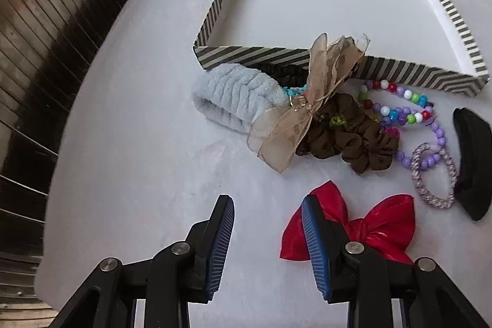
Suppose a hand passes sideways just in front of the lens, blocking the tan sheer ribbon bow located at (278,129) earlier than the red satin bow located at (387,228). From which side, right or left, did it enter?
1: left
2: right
1
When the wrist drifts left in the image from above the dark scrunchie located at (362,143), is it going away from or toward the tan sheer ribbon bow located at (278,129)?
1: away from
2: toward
2
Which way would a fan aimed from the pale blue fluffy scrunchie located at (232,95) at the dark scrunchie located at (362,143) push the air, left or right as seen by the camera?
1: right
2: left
1
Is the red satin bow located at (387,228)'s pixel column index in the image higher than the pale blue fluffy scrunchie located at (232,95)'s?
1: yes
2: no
1
